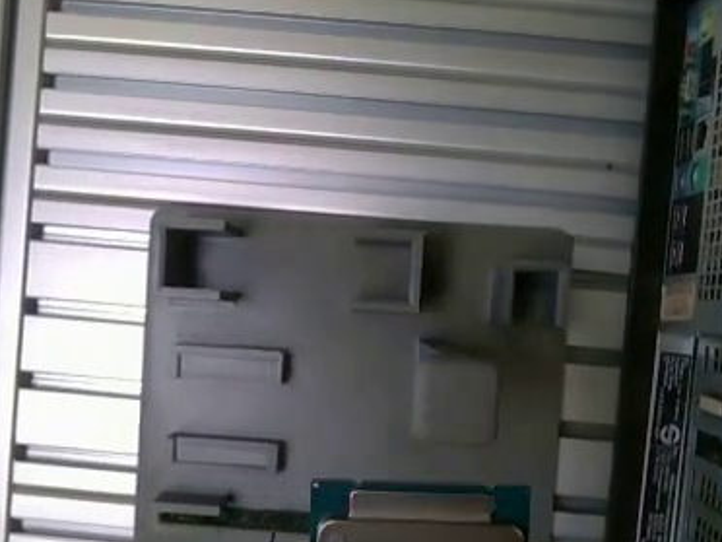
Give me the depth of the point at (616, 237).
40.0 cm

Give me the depth of the point at (585, 441).
39.6 cm

Give me the depth of the point at (361, 162).
40.6 cm

